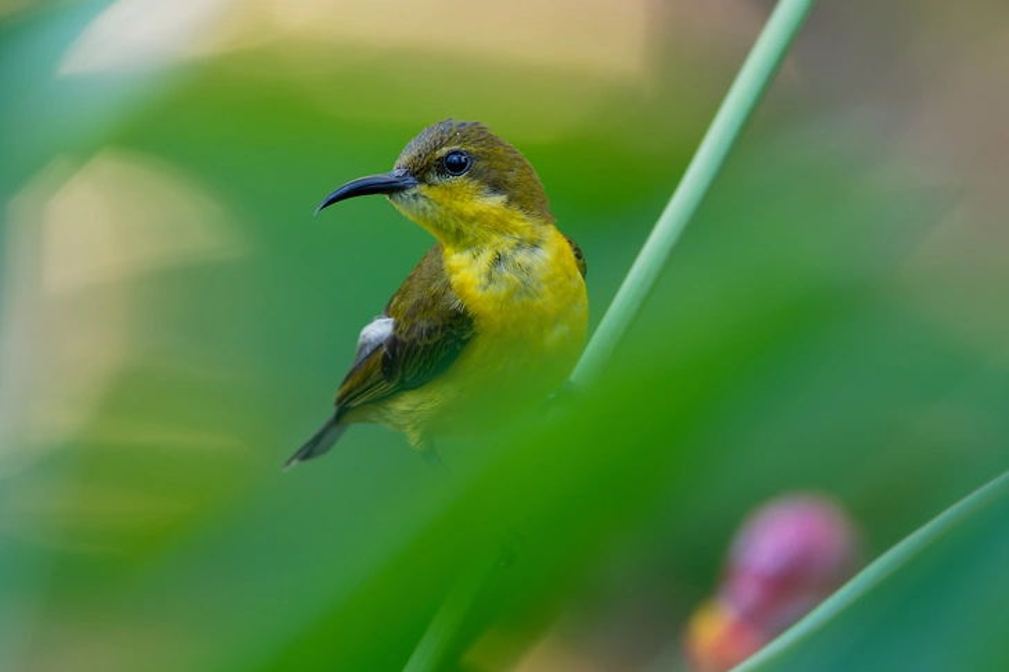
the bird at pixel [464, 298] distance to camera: 311 millimeters
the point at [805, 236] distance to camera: 163 millimeters
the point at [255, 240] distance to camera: 315 millimeters
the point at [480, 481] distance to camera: 155 millimeters
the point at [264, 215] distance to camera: 312 millimeters
